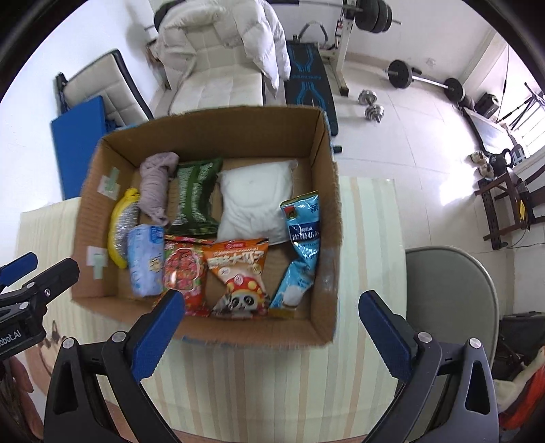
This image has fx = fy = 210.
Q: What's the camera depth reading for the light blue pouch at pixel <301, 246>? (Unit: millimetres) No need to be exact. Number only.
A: 225
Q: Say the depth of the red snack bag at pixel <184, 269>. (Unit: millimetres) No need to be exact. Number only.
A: 245
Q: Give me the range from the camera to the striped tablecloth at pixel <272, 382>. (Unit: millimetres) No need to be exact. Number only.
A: 241
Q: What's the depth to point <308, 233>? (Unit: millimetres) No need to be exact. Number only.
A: 221
